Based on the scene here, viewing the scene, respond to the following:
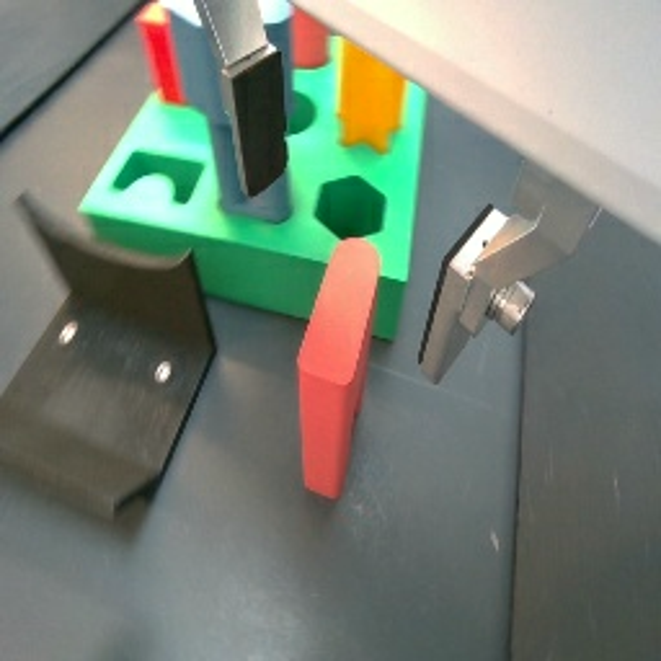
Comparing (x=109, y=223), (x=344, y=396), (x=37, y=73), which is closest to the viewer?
(x=344, y=396)

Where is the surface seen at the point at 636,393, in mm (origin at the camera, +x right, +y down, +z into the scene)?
(168, 25, 213)

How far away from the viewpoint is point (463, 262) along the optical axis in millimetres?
109

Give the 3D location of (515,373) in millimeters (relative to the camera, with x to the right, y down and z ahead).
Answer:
(136, 23, 284)

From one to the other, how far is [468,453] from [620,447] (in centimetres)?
8.0

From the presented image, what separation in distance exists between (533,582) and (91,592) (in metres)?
0.235

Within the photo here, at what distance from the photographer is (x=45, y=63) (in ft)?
1.404

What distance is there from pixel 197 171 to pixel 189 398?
0.135 m

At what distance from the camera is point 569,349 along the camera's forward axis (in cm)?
25.5

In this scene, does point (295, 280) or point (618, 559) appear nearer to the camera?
point (618, 559)

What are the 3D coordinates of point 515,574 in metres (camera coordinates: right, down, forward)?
(0.105, 0.100, 0.217)

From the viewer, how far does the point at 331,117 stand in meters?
0.333

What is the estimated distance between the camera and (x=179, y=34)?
0.203 m

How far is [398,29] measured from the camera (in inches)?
2.99

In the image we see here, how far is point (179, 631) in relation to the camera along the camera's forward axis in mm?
209

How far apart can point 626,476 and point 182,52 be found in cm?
27.8

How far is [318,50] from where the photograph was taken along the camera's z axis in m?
0.359

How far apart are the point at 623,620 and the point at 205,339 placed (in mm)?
250

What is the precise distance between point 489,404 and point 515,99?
231 millimetres

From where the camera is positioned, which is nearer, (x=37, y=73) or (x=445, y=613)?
(x=445, y=613)

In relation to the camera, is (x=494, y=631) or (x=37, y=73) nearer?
(x=494, y=631)

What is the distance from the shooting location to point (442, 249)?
337 millimetres

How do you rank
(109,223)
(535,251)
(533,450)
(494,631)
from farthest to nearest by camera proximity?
1. (109,223)
2. (533,450)
3. (494,631)
4. (535,251)
